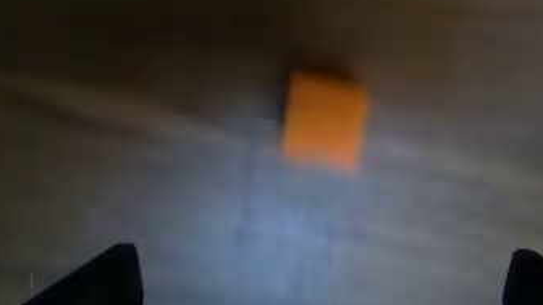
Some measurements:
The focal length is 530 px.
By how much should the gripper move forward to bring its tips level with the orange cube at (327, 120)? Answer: Something like 8.1 cm.
